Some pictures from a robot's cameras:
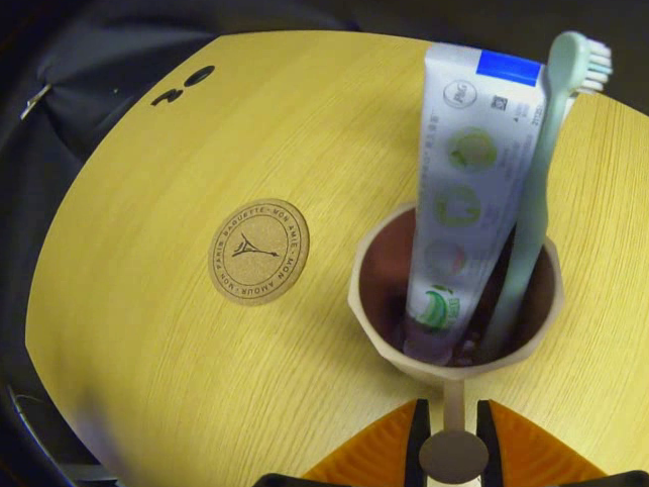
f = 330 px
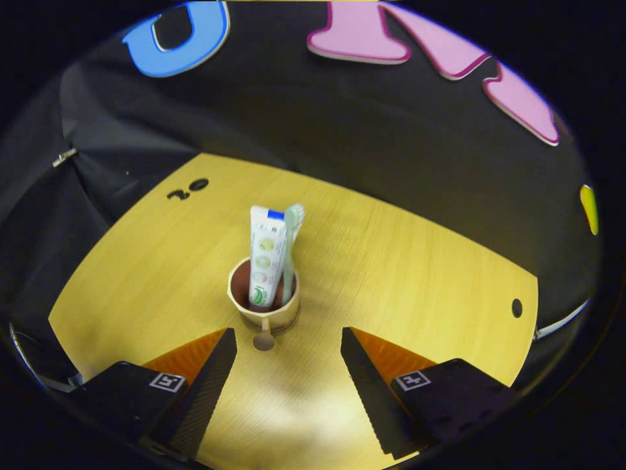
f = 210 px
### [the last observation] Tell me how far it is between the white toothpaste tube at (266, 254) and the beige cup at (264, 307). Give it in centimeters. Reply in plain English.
Around 7.4 cm, point to point.

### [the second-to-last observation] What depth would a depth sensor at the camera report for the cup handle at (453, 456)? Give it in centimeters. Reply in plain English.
7.9 cm.

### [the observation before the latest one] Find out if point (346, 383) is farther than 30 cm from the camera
Nope.

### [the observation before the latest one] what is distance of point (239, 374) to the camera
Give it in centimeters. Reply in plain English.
I'd estimate 22.4 cm.

